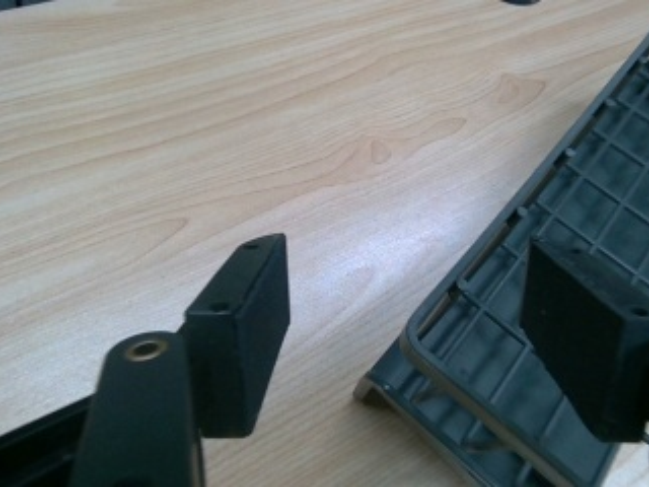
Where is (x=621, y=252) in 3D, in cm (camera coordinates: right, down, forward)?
(15.1, 0.5, 21.0)

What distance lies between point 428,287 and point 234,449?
4.26 inches

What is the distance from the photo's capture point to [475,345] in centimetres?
18.6

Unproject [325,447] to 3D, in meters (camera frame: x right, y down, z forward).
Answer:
(0.001, 0.081, 0.175)

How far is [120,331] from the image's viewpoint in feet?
0.631

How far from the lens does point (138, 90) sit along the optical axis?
0.823ft

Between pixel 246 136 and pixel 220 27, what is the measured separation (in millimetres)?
86

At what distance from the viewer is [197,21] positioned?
10.88 inches

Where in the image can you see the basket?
[633, 191]

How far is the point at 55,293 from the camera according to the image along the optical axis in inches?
7.84

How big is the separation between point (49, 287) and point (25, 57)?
0.462 feet

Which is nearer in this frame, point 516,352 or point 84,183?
point 516,352

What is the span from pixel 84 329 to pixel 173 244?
0.050 meters

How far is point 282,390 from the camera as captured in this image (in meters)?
0.183

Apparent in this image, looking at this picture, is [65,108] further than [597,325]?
Yes

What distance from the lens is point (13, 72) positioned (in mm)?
252

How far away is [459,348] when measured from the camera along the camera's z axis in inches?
7.28
